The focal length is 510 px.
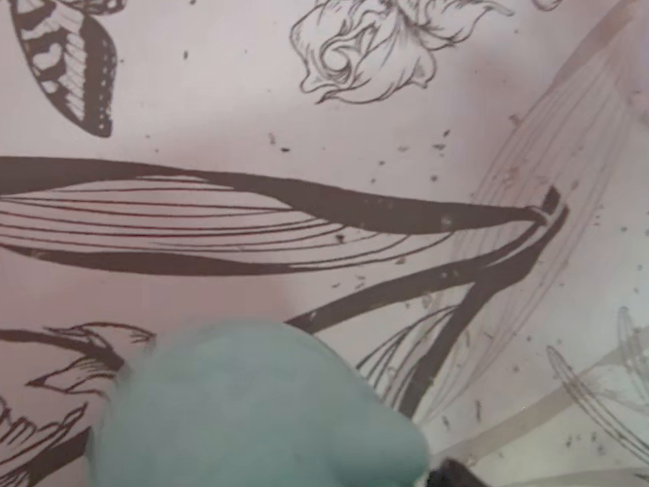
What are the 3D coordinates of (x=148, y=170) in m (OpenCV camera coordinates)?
(-0.048, -0.019, 0.132)

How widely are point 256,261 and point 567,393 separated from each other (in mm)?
102

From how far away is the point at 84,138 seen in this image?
0.411 ft

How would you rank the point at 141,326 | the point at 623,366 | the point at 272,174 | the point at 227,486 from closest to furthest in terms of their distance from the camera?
the point at 227,486
the point at 141,326
the point at 272,174
the point at 623,366

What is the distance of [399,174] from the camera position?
16.6 cm

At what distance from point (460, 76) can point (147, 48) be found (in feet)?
0.342

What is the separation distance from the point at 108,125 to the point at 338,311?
0.080 metres

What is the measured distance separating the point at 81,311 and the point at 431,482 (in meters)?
0.084

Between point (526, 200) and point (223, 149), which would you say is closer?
point (223, 149)

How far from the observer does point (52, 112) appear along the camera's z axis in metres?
0.123

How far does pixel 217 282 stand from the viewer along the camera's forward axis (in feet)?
0.447

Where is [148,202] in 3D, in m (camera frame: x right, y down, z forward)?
(-0.047, -0.010, 0.131)

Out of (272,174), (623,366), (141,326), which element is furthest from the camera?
(623,366)

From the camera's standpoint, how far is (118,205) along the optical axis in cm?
12.7

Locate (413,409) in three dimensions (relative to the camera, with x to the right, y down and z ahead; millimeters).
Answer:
(22, 42, 155)

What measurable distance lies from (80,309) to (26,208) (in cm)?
2.8

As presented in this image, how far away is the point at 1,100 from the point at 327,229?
0.316 feet

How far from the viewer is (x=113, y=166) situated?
0.128 metres

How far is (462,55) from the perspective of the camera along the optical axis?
0.184 m

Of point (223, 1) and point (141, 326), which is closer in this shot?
point (141, 326)

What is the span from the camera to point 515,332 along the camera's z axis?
174mm

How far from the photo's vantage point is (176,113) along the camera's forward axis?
138mm

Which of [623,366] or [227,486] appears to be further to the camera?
[623,366]
